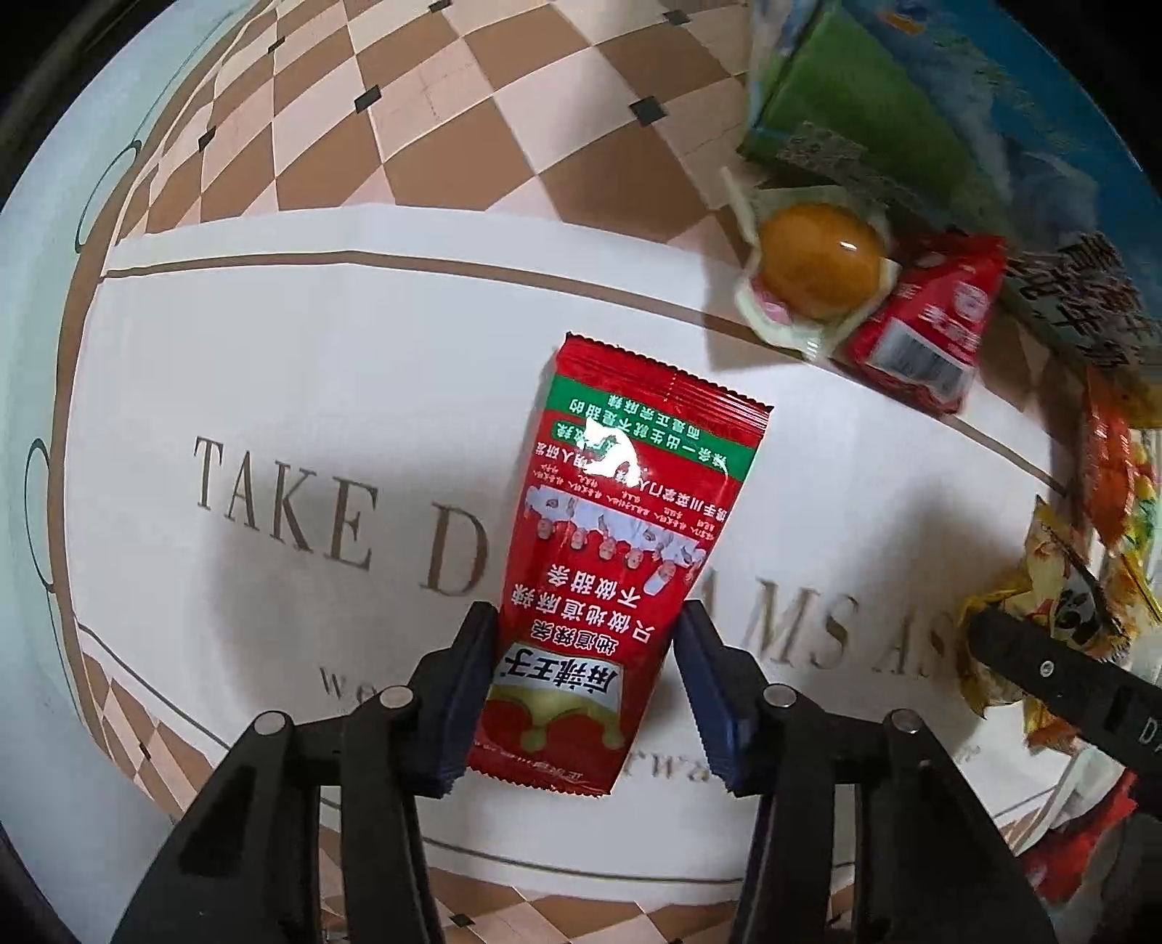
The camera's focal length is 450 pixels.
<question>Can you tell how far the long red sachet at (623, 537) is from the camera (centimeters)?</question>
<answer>Around 10.0 centimeters</answer>
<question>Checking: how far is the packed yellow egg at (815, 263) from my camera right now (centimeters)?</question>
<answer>Around 10.2 centimeters</answer>
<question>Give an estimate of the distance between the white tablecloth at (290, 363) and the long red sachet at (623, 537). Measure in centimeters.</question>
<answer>Around 11.6 centimeters</answer>
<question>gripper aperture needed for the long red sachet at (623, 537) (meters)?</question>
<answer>Around 0.043 meters</answer>
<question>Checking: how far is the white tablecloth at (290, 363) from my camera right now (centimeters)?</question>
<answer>Around 11.6 centimeters</answer>
